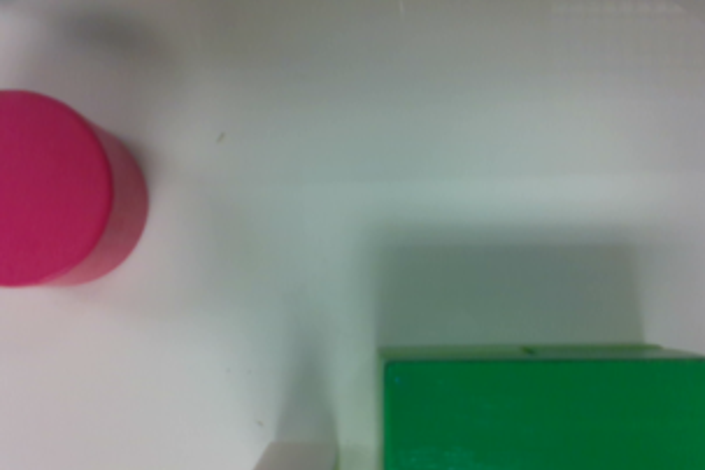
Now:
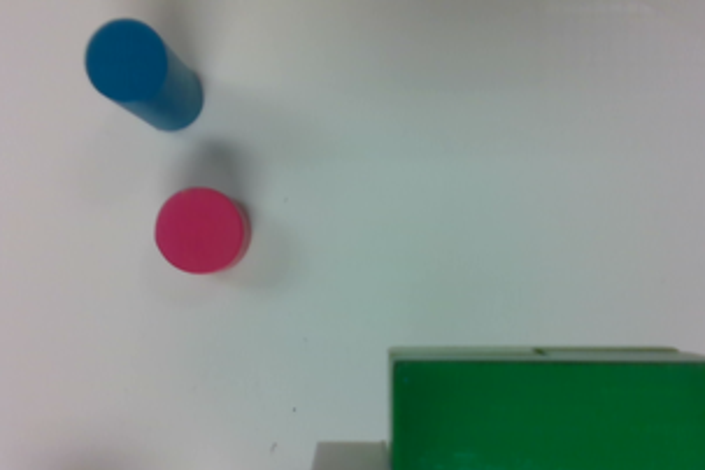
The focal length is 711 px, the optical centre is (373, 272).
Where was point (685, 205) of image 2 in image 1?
out of view
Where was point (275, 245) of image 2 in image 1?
[199, 230]
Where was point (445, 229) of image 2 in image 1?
[545, 199]
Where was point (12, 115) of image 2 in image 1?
out of view
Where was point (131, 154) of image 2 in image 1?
out of view
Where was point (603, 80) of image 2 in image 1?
out of view
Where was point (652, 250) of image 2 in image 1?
out of view
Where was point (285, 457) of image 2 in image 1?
out of view
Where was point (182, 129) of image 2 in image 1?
out of view
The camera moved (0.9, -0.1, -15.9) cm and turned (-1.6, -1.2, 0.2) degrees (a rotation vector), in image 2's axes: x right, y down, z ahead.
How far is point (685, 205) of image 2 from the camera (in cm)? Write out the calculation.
In image 1: out of view, so can't triangulate
Estimated depth ≈ 31.6 cm
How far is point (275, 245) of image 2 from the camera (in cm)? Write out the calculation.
In image 1: (199, 230)
Lens distortion: small
Corrected for the turn = (199, 230) rotated by (1.6, 1.2, -0.2) degrees = (214, 211)
Shift in x = 214 - 275 = -61 px
Pixels from centre = 214 - 373 = -159 px
Depth = (focal length × move right - pixels from centre × move ahead) / shift = (711 × 0.9 - (-159) × (-15.9)) / (-61) = (639.9 - 2528.1) / (-61) = -1888.2 / (-61) = 31.0 cm
